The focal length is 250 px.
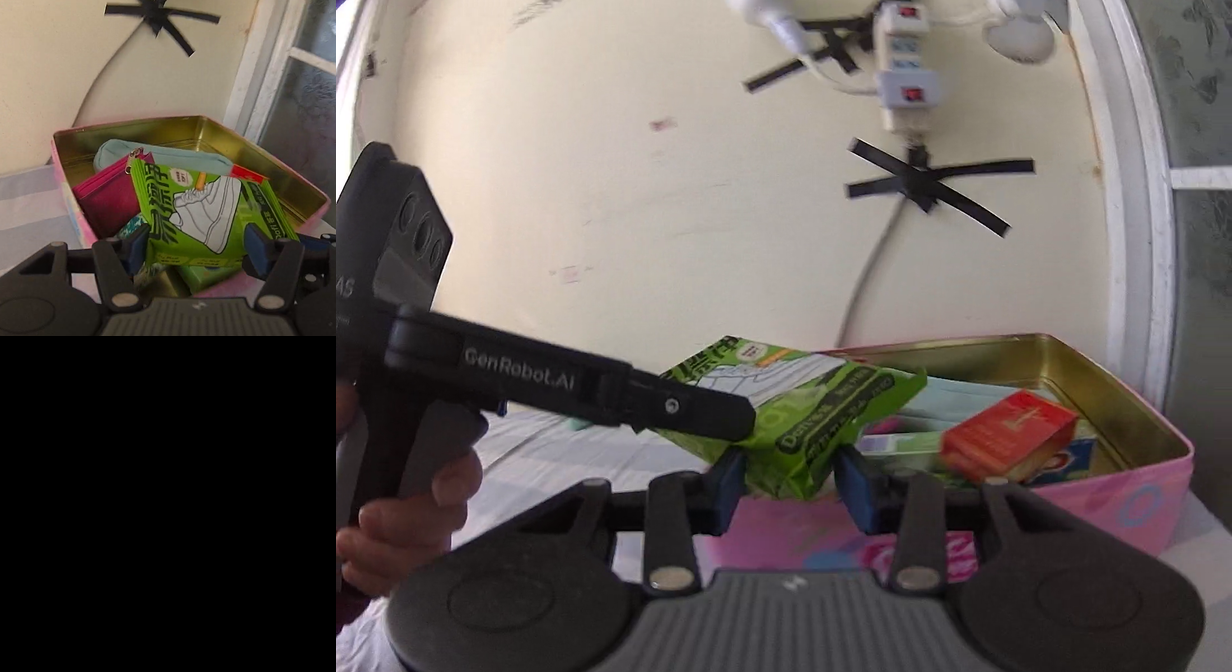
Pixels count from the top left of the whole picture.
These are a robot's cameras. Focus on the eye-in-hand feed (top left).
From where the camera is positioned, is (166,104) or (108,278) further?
(166,104)

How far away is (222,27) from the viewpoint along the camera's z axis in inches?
17.04

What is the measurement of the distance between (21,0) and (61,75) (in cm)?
13.3

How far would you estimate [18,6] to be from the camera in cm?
22.6

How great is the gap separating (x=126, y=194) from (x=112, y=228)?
40 mm

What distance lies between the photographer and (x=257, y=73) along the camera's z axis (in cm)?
50.1

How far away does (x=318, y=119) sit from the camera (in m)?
0.441

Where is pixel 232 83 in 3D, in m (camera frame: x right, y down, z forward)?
(0.145, -0.196, 0.538)

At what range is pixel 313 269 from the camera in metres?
0.078

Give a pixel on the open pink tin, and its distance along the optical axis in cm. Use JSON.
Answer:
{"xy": [270, 156], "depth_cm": 37.3}

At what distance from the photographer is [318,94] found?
0.428m

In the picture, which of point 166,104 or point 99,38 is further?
point 166,104

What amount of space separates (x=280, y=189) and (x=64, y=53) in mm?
388

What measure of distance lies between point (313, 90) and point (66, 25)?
1.556 ft

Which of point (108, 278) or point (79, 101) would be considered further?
point (79, 101)

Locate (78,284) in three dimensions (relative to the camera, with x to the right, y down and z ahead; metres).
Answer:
(-0.087, 0.109, 0.206)

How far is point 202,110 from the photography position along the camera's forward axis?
53.1cm

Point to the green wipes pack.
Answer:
(200, 209)

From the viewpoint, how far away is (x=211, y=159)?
15.60 inches
